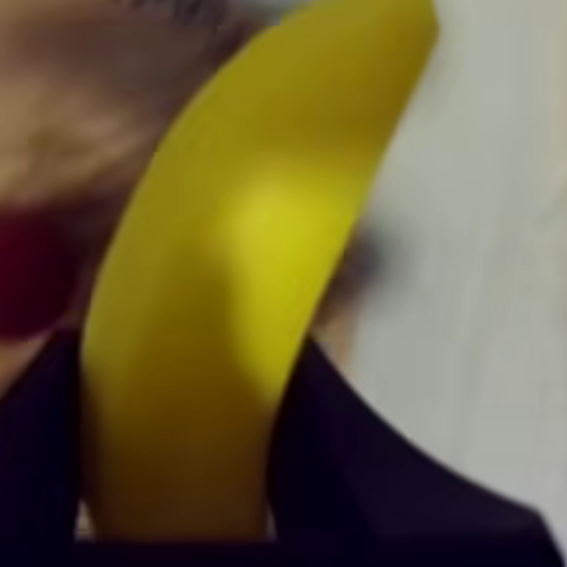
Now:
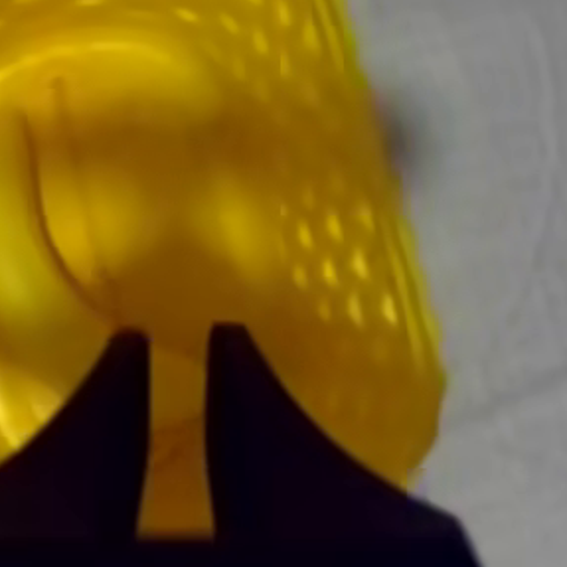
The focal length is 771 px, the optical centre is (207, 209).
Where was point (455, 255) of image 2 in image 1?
out of view
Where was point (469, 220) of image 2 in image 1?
out of view
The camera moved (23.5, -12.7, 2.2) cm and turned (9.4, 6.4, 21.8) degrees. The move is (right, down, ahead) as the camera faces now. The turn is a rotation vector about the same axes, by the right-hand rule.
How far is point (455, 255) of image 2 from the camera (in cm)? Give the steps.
In image 1: out of view, so can't triangulate
Depth ≈ 31.4 cm
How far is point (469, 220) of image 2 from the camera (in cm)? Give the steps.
In image 1: out of view, so can't triangulate
Depth ≈ 31.6 cm
